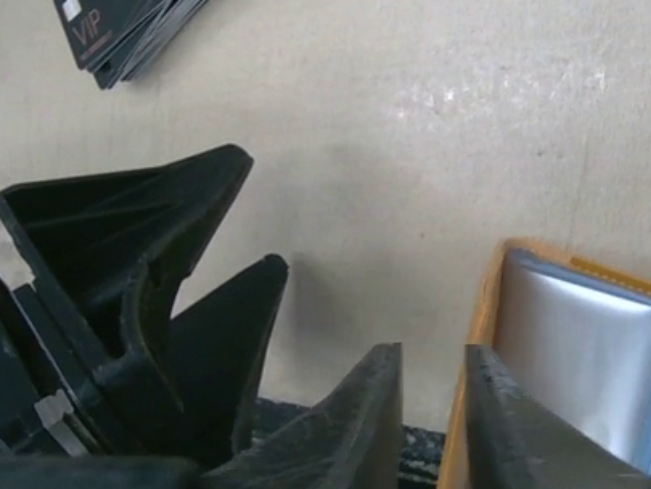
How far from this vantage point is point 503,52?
0.230 m

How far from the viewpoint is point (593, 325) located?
8.77 inches

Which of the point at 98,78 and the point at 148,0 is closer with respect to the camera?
the point at 148,0

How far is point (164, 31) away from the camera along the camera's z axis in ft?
1.040

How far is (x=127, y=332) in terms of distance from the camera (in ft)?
0.573

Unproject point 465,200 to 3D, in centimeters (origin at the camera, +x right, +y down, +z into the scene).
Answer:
(5.1, -1.6, 24.9)

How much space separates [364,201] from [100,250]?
3.94 inches

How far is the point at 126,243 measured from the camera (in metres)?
0.225

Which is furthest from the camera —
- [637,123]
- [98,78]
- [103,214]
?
[98,78]

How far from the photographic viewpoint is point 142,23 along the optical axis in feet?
1.008

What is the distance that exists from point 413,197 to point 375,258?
3.2cm

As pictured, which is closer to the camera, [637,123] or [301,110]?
[637,123]

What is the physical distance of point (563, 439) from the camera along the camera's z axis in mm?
88

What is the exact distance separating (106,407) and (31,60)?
0.941 ft

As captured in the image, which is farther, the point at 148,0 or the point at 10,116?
the point at 10,116

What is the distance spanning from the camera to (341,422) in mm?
97

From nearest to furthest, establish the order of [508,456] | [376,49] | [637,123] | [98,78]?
[508,456]
[637,123]
[376,49]
[98,78]

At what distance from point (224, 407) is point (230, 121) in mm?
130

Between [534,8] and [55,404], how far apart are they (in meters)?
0.179

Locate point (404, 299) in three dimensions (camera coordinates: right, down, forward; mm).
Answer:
(32, 22, 273)

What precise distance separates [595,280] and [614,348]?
0.023m

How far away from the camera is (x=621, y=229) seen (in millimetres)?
215

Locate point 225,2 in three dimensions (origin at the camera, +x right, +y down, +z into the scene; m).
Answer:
(-0.041, -0.102, 0.305)
